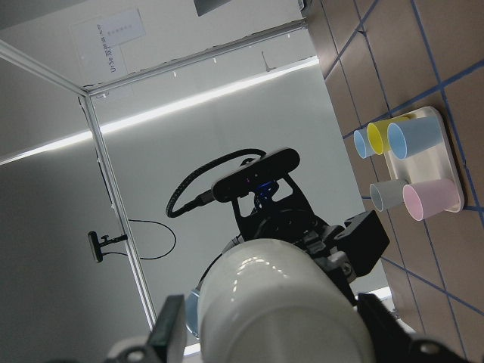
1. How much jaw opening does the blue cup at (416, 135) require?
0.064 metres
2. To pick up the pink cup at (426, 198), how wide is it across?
0.064 metres
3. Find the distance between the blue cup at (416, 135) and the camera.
0.664 metres
